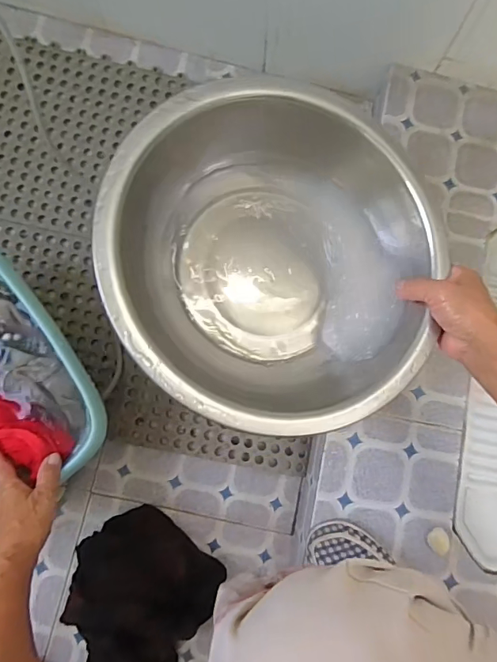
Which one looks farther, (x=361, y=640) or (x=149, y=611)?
(x=149, y=611)

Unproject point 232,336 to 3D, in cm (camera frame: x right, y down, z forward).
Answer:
(-1.5, 0.7, 48.1)

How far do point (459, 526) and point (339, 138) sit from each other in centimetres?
49.5

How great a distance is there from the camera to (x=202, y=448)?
2.158 ft

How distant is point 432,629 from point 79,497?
558 mm

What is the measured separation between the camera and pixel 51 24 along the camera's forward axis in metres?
0.77

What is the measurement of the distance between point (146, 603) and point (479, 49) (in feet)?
2.78

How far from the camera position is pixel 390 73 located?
2.133 ft

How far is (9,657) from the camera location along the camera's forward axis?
35.7 cm

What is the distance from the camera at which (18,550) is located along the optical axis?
0.45 metres

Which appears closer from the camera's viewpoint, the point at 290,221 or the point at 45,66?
the point at 290,221

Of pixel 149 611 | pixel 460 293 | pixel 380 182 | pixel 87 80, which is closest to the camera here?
pixel 460 293

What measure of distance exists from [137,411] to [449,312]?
0.46 m

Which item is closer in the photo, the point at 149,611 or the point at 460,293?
the point at 460,293

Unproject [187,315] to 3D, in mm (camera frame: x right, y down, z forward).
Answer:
(-61, -15, 464)

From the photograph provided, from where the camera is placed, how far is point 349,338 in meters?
0.47

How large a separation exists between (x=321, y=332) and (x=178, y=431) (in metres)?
0.29

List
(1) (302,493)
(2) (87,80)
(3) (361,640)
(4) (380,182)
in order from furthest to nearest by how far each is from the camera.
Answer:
(2) (87,80), (1) (302,493), (4) (380,182), (3) (361,640)

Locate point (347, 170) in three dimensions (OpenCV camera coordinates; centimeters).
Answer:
(10.8, -17.1, 47.4)

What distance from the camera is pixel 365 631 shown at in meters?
0.19

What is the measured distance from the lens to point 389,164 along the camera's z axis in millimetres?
453

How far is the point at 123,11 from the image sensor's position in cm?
74.2

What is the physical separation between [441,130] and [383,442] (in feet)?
1.49
